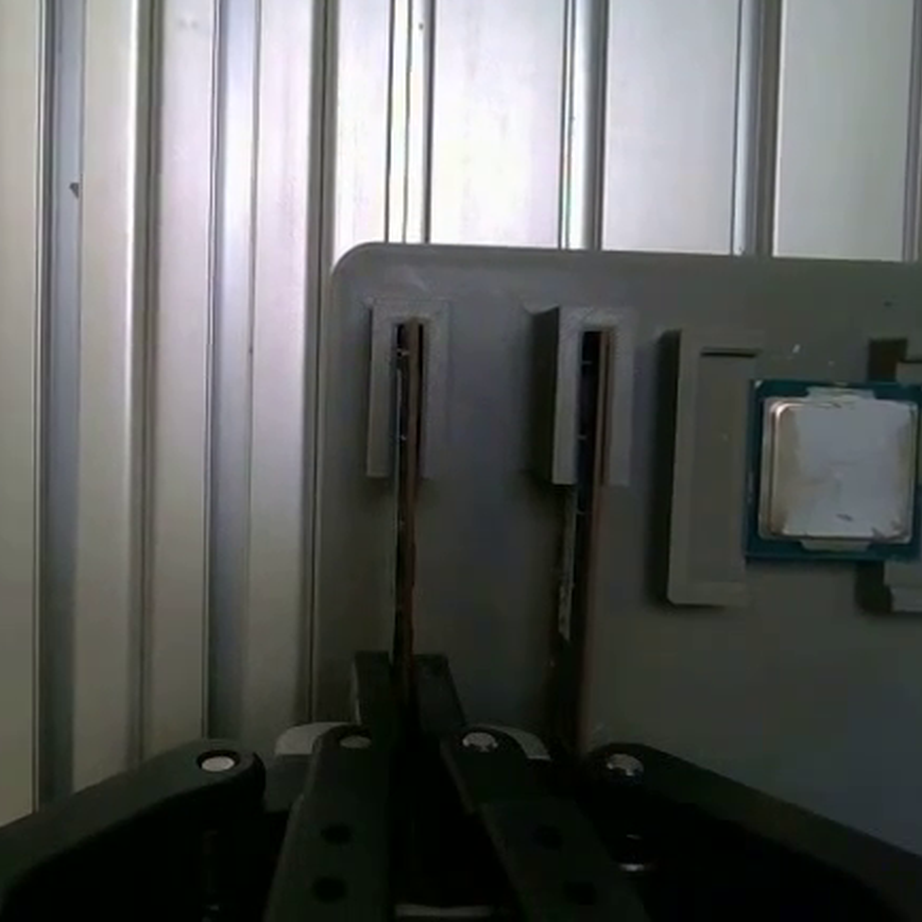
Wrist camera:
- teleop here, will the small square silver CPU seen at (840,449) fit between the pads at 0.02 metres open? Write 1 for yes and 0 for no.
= 0
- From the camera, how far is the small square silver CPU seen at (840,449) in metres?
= 0.172
